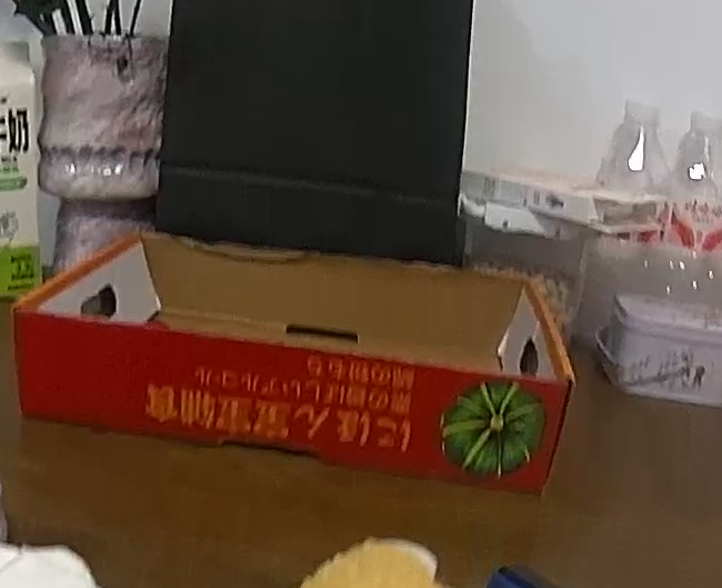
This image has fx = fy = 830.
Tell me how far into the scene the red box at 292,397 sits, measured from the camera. 45.8 centimetres
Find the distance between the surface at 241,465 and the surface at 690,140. 50.3 centimetres
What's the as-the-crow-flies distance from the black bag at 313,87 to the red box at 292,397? 29.8 centimetres
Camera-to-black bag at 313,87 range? 65.4 centimetres
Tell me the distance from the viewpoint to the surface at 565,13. 71.0 centimetres
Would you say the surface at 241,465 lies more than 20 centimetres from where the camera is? yes
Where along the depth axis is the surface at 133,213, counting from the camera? 71.5 centimetres
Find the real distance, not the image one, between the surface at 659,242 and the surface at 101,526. 52.7 centimetres
